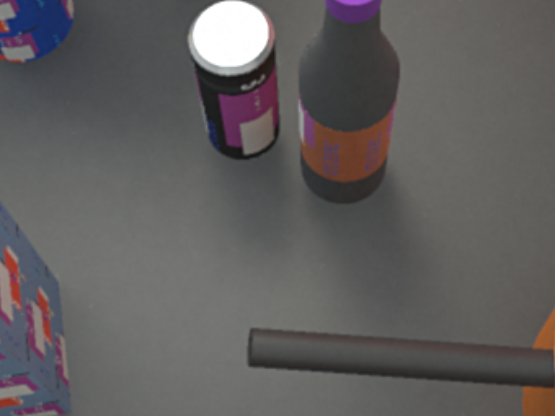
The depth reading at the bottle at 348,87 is 61.7 cm.
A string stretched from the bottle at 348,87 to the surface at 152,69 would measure 23.6 cm.
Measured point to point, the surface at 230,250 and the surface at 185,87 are 13.5 cm apart.
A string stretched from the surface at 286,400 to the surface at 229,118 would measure 19.1 cm.
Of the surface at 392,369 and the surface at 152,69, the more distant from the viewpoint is the surface at 152,69.
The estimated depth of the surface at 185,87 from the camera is 80.0 cm.
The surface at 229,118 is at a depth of 71.0 cm.
